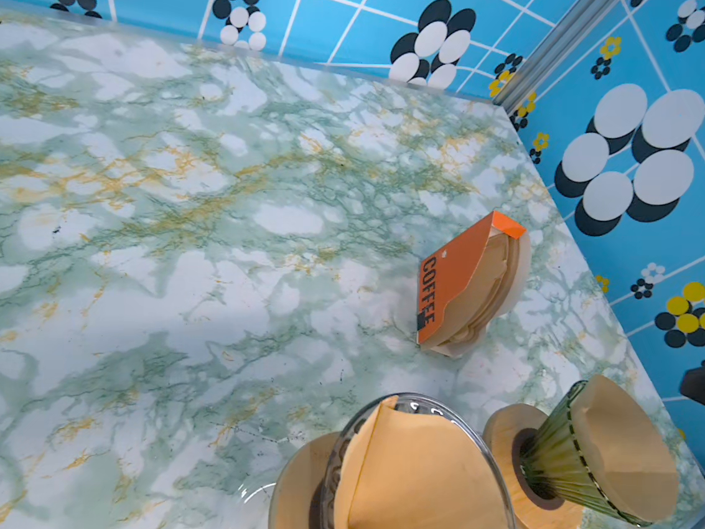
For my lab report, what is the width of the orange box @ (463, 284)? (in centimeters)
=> Somewhere near 9.9 centimeters.
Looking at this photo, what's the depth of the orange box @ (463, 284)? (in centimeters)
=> Roughly 44.0 centimeters from the viewpoint.
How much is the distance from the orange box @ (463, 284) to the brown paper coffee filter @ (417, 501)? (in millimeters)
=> It comes to 267 millimeters.
